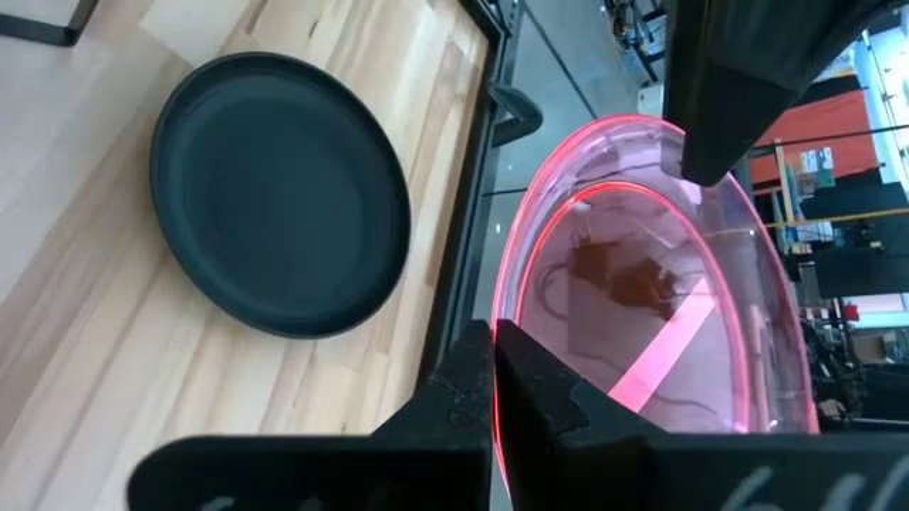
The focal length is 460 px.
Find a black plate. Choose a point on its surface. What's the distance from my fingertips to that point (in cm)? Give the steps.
Where the fingertips would meet: at (496, 336), depth ≈ 10.9 cm
Black plate: at (281, 205), depth ≈ 32.1 cm
Forward = object depth - fingertip depth = 32.1 - 10.9 = 21.2 cm
Right of the fingertips ≈ -12.9 cm
Down from the fingertips ≈ -5.6 cm
Straight-line distance = √(forward² + right² + down²) = √(21.2² + (-12.9)² + (-5.6)²) = 25.4 cm
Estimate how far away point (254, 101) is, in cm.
31.3
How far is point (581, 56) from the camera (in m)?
3.355
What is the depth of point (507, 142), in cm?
61.7
